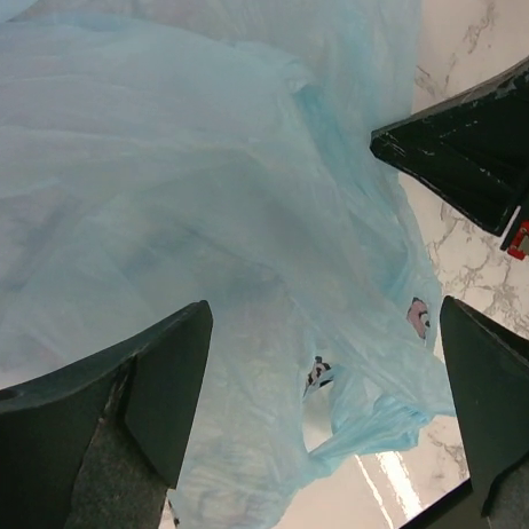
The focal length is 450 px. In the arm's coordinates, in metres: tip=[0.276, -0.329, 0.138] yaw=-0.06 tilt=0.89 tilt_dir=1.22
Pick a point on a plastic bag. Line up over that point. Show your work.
Plastic bag: pixel (150, 167)
Going straight down, the gripper lands at: (262, 282)
Gap right in the picture ≈ -0.057 m
Gap up in the picture ≈ 0.062 m
Picture right, in the arm's axes = (cos(yaw), sin(yaw)) = (cos(-0.06), sin(-0.06)) = (0.998, -0.060)
Picture up, in the arm's axes = (-sin(yaw), cos(yaw)) = (0.060, 0.998)
Move = gap right · picture right + gap up · picture up = -0.057 · (0.998, -0.060) + 0.062 · (0.060, 0.998) = (-0.053, 0.065) m
Goal = tip + move = (0.276, -0.329) + (-0.053, 0.065) = (0.223, -0.264) m
Distance to move = √((-0.053)² + 0.065²) = 0.084 m
Lined up before moving (within 0.02 m)? 0.084 ≥ 0.02, so no
